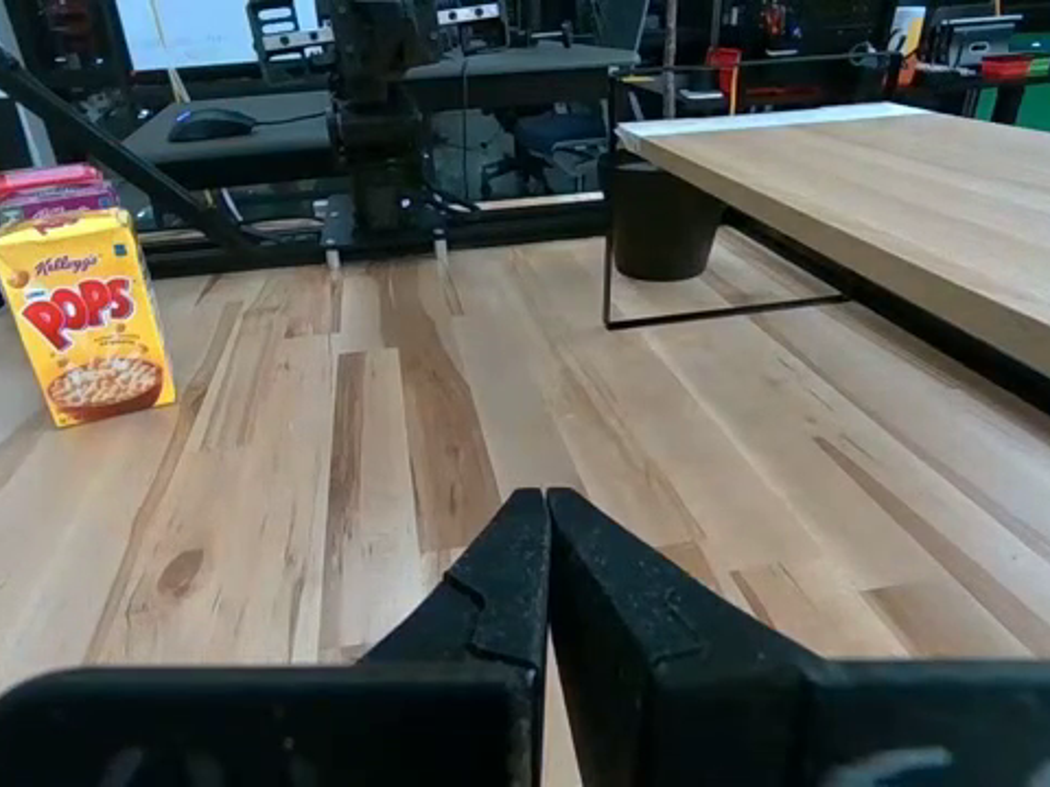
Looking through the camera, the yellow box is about 41 centimetres away.
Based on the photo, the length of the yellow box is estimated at 13 centimetres.
